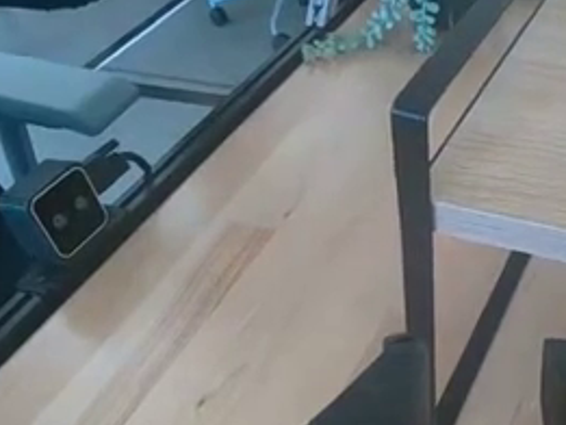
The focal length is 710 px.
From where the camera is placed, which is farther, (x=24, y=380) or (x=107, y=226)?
(x=107, y=226)

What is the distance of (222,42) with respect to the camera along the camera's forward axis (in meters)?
2.788

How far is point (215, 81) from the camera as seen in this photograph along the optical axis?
8.343 ft

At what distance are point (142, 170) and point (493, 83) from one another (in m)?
0.310

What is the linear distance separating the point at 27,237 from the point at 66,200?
3.0 centimetres

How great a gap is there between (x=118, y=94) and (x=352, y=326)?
14.44 inches

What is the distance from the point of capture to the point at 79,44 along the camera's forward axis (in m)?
2.948

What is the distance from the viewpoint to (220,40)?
280.8cm

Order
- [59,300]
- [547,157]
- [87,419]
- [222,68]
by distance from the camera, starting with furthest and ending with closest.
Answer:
[222,68], [59,300], [87,419], [547,157]

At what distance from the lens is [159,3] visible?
3177 millimetres

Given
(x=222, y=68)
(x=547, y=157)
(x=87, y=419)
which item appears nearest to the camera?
(x=547, y=157)

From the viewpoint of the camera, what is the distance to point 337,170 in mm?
485

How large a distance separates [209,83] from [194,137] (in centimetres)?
203.5

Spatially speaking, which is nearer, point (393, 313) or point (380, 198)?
point (393, 313)

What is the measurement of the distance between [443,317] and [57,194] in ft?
0.759

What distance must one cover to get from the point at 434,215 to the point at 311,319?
0.187m

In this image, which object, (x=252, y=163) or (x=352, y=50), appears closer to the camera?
(x=252, y=163)

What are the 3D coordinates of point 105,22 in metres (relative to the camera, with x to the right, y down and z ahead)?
(-0.688, -0.752, 3.075)

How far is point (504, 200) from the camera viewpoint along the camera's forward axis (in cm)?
19.7

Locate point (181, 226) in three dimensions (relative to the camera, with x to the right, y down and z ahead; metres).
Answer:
(-0.062, 0.010, 0.469)

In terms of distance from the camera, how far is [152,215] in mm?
487

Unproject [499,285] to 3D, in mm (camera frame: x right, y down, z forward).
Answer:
(119, 39, 370)

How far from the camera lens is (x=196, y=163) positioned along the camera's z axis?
0.524 meters
